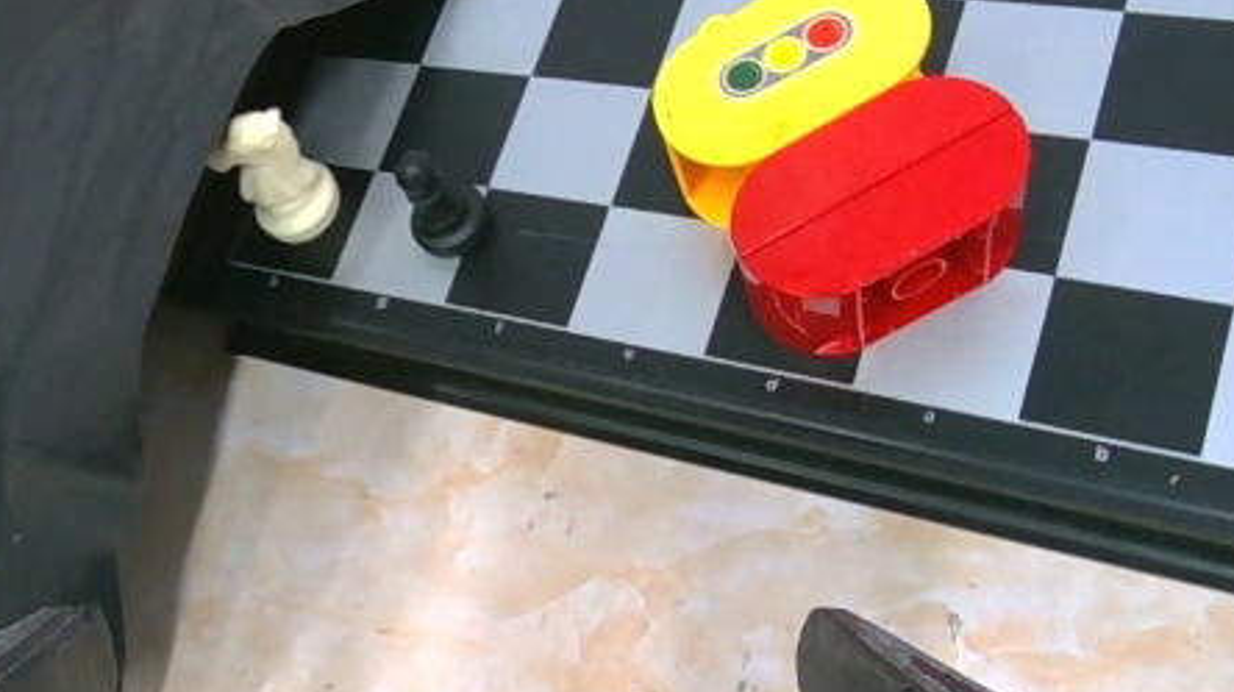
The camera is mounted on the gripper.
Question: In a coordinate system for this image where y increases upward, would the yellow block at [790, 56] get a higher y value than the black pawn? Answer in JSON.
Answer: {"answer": "yes"}

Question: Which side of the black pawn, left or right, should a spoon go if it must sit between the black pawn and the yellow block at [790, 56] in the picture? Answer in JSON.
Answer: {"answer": "right"}

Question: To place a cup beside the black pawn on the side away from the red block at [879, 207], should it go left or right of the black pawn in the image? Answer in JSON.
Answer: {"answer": "left"}

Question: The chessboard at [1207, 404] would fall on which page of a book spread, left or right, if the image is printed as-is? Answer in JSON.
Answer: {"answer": "right"}

